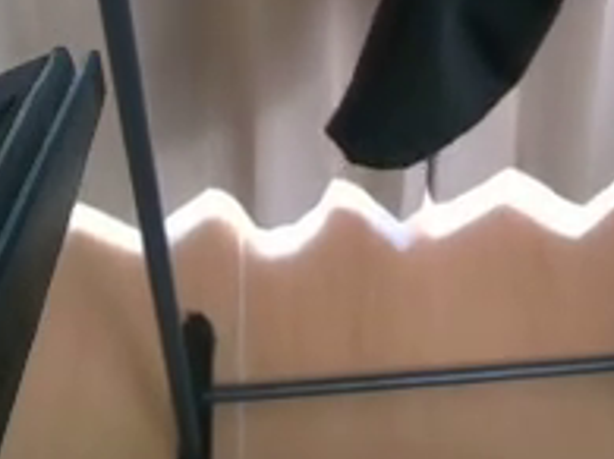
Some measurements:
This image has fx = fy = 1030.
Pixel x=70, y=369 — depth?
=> 51.2 inches.
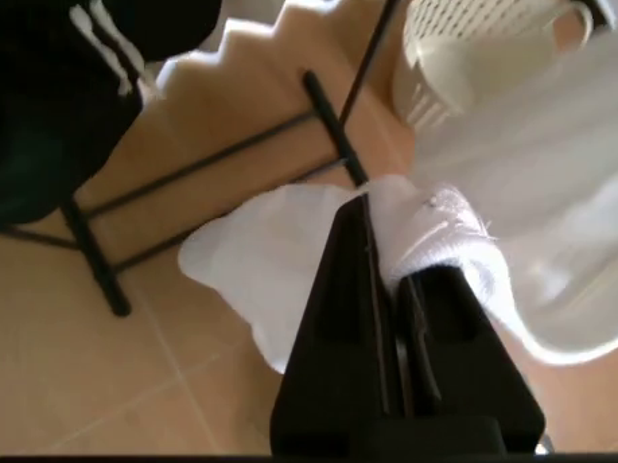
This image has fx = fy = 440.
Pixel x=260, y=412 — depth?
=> 47.0 inches.
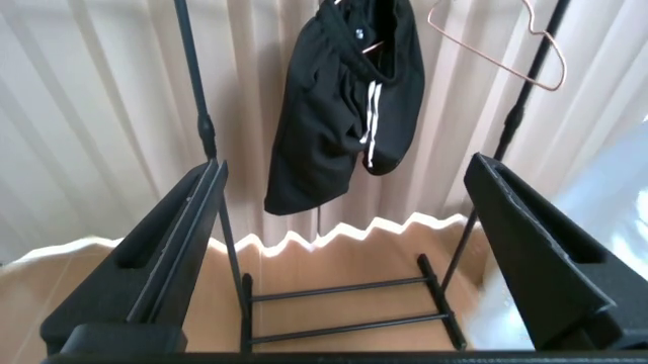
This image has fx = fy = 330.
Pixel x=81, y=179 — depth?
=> 47.0 inches.
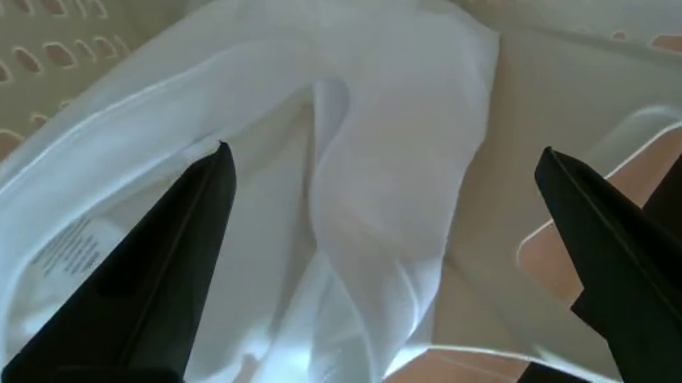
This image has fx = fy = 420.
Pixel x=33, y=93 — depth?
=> 8.2 inches.
